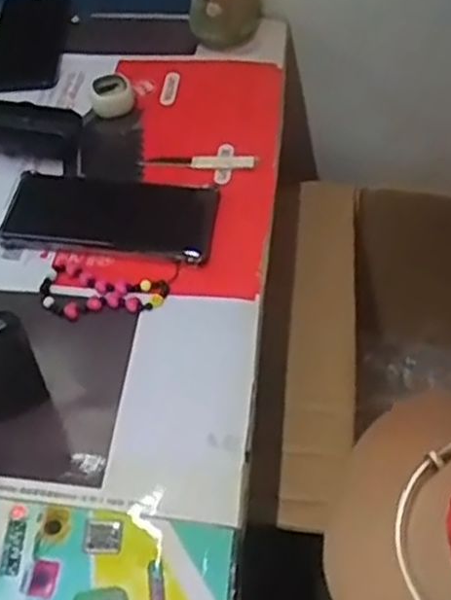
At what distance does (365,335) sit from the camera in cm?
98.3

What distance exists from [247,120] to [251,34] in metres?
0.11

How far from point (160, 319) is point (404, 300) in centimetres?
46.7

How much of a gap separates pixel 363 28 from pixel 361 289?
1.006 feet

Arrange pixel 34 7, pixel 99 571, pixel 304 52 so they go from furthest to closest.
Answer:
pixel 304 52
pixel 34 7
pixel 99 571

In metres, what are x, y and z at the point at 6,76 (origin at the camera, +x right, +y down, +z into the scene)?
(-0.211, -0.215, 0.701)

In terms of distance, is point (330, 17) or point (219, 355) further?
point (330, 17)

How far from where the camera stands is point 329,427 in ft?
2.00

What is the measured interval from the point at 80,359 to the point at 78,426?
4.7 centimetres

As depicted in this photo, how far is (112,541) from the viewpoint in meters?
0.45

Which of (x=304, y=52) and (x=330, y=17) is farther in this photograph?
(x=304, y=52)

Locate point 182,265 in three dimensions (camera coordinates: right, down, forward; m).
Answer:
(-0.032, -0.025, 0.564)

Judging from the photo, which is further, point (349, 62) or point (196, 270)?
point (349, 62)

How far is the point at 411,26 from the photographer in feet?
2.35

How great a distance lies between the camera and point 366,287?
919mm

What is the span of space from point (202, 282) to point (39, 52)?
0.33 m

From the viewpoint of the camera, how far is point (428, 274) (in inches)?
34.81

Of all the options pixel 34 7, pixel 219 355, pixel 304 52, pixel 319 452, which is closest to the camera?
pixel 219 355

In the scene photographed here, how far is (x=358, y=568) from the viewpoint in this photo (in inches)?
21.81

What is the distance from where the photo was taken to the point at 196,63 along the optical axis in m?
0.71

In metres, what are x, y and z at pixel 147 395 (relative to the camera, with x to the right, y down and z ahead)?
(-0.051, 0.061, 0.498)

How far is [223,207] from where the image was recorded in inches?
23.47

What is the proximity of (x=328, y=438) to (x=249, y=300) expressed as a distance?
13.1 centimetres
